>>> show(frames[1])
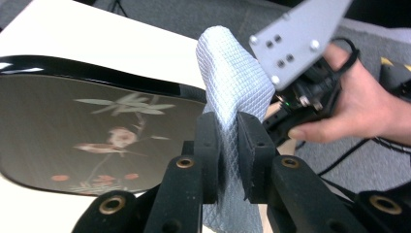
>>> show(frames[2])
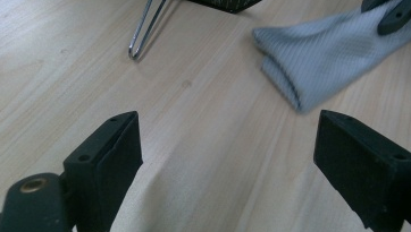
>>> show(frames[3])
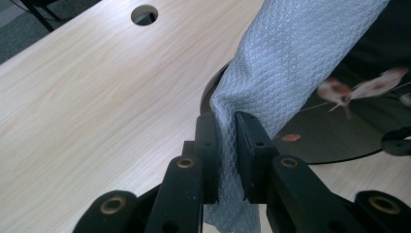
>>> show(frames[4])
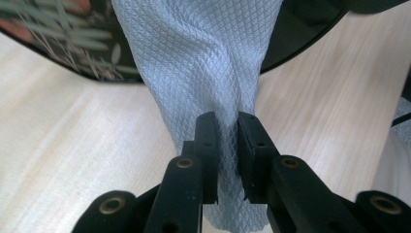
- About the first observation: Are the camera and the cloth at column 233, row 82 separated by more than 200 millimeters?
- No.
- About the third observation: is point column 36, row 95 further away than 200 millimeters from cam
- Yes.
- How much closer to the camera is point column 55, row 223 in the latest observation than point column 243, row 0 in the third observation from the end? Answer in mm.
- 43 millimeters.
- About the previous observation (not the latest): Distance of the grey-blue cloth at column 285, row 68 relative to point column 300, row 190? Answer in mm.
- 71 millimeters.
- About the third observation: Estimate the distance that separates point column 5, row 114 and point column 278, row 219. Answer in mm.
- 416 millimeters.
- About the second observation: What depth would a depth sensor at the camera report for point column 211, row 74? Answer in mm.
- 167 millimeters.
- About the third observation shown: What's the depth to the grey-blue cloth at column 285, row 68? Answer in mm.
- 110 millimeters.
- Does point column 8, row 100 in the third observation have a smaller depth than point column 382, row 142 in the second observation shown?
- No.
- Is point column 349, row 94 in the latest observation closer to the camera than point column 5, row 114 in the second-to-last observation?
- Yes.
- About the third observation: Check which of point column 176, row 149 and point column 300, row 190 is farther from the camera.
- Point column 176, row 149.
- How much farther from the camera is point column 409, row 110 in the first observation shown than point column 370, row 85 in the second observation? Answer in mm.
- 35 millimeters.
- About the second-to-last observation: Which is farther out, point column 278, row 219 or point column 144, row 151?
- Point column 144, row 151.
